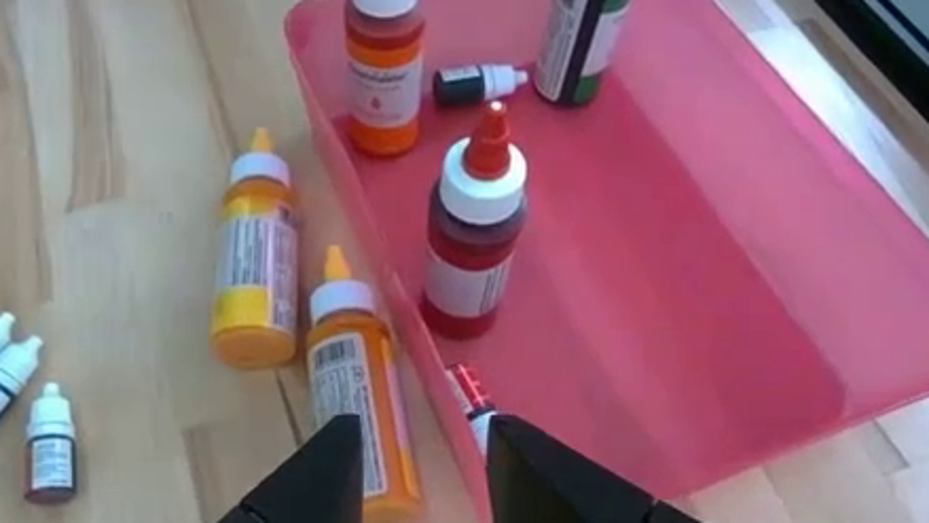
> Is the red tray at [741, 308] found on the right side of the jaws from the camera's view? Answer yes or no.
yes
> I'm trying to aim at the orange bottle at [384, 22] — tell me the sideways and up/down shift. Reply in plain English.
To face the orange bottle at [384, 22] head-on, the hand should translate 0.7 centimeters left and 7.7 centimeters up.
> What distance separates the orange bottle at [384, 22] from the camera? Reply in plain English.
The orange bottle at [384, 22] appears at a camera distance of 28.0 centimeters.
> In order to align with the yellow bottle at [350, 358], should the arm translate left or right? Reply in plain English.
Relative to the gripper, the yellow bottle at [350, 358] is on the left.
> Still short of the yellow bottle at [350, 358] after the jaws advance 7 centimeters straight ahead? Answer yes or no.
yes
> If we only count the gripper's forward direction, how far is the red tray at [741, 308] from the fingertips? Reply in plain English.
Depth-wise, along the approach, the red tray at [741, 308] lies in front of the fingers by 19.7 centimeters.
